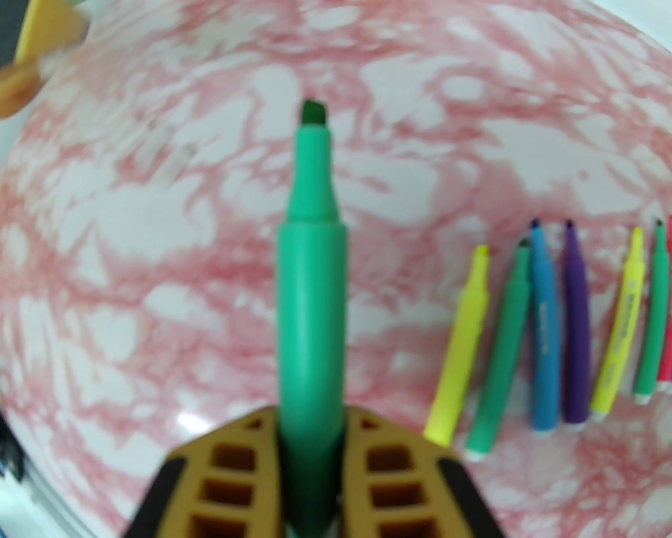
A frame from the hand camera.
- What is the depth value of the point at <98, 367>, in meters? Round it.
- About 0.22 m.
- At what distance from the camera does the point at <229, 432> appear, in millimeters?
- About 71 mm.
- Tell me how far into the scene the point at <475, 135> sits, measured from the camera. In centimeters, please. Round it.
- About 20 cm.
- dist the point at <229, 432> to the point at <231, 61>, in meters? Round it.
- About 0.29 m.
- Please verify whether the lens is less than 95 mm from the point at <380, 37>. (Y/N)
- N.
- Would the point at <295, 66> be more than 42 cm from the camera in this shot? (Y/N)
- N.
